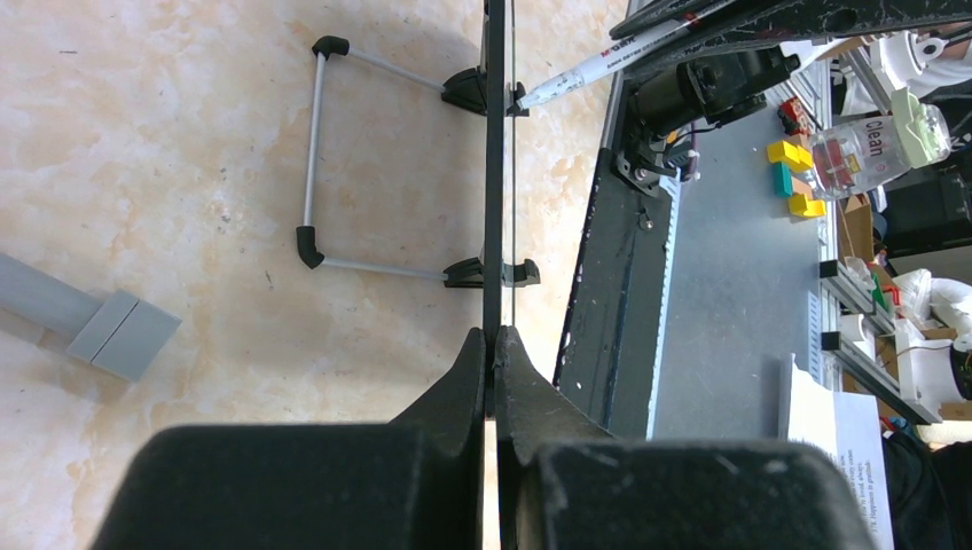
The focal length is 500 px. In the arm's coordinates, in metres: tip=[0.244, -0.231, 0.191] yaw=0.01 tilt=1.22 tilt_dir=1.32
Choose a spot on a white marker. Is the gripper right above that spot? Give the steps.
White marker: pixel (639, 45)
Where the gripper would land: (318, 375)
Gap right in the picture ≈ 0.059 m
Gap up in the picture ≈ 0.122 m
Picture right, in the arm's axes = (cos(yaw), sin(yaw)) = (cos(0.01), sin(0.01)) = (1.000, 0.010)
Picture up, in the arm's axes = (-sin(yaw), cos(yaw)) = (-0.010, 1.000)
Move = gap right × picture right + gap up × picture up = 0.059 × (1.000, 0.010) + 0.122 × (-0.010, 1.000) = (0.058, 0.123) m
Target = tip + move = (0.244, -0.231) + (0.058, 0.123) = (0.302, -0.108) m
Length of the move = √(0.058² + 0.123²) = 0.136 m
Lined up (within 0.02 m)? 0.136 ≥ 0.02, so no
